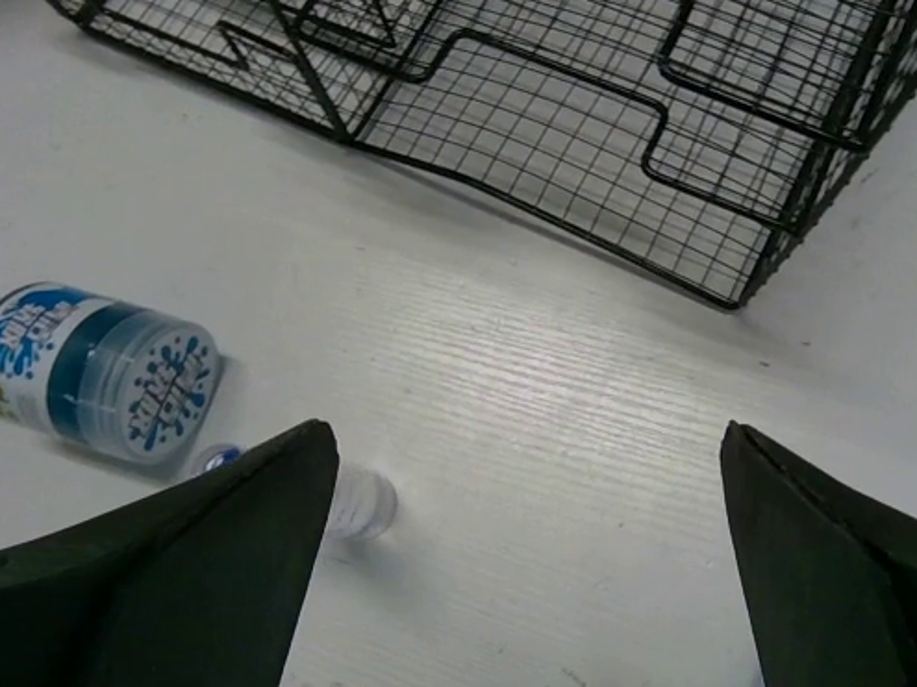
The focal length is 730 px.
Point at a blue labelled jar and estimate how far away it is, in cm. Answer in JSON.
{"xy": [102, 373], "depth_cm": 28.6}
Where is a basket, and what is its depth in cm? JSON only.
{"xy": [597, 76], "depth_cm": 37.9}
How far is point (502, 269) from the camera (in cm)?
35.6
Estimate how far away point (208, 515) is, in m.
0.096
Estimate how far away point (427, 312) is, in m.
0.352
